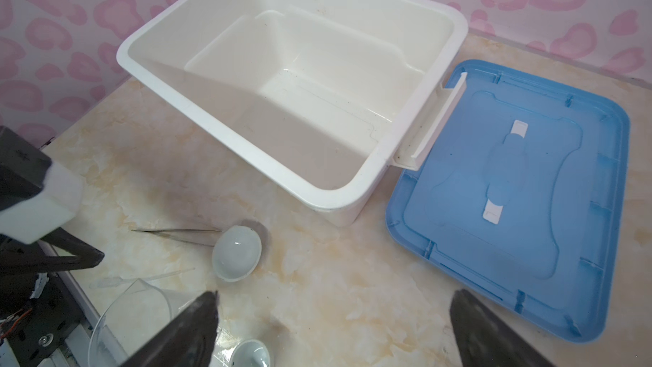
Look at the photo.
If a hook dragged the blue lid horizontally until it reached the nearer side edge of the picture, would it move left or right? right
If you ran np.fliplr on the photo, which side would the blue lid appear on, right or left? left
